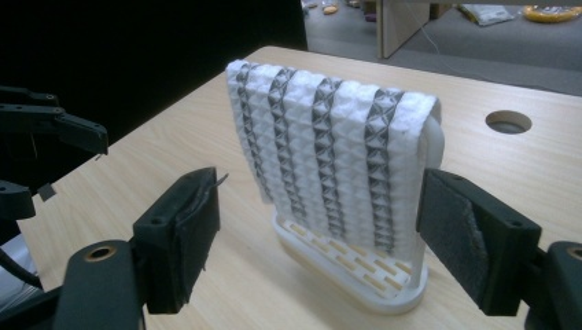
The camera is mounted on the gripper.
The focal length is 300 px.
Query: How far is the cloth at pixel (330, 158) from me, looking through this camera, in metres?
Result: 0.175 metres.
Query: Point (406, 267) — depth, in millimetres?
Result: 266 millimetres.
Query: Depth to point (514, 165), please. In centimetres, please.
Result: 33.2 centimetres.
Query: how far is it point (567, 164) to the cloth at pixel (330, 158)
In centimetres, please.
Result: 30.9 centimetres.
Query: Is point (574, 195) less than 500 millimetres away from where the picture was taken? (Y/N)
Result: Y.
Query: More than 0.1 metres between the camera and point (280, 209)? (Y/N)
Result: Y.
